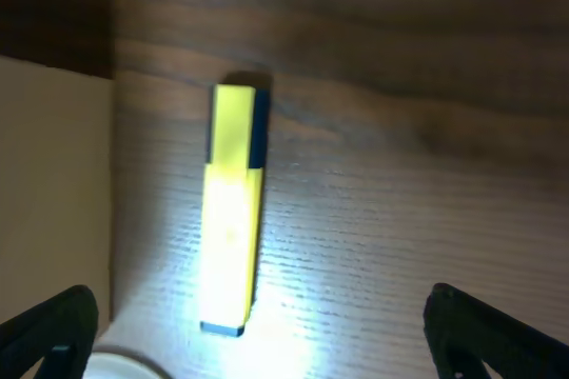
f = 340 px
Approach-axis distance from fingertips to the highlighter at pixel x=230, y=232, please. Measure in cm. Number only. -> 5.7
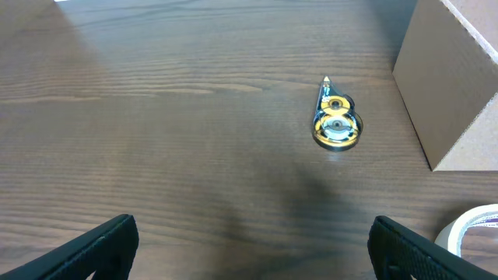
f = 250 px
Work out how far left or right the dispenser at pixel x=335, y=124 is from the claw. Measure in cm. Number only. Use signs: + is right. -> 8.3
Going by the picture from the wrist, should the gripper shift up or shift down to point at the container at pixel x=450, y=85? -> up
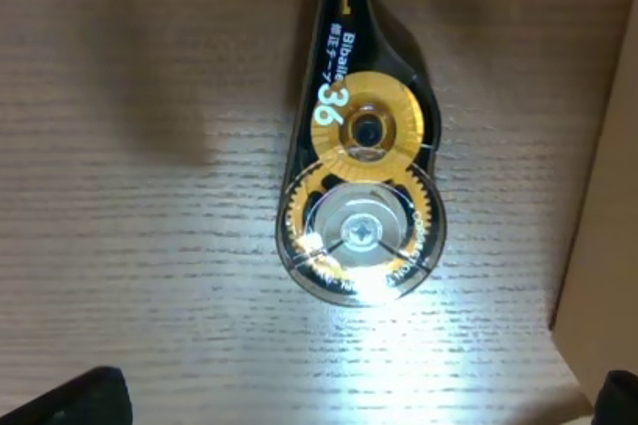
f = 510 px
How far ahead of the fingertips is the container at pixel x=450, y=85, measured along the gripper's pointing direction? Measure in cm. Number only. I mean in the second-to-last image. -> 10.8
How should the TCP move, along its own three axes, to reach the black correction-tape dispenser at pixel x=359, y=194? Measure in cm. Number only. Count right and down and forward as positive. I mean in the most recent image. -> (0.1, -1.8, 5.3)
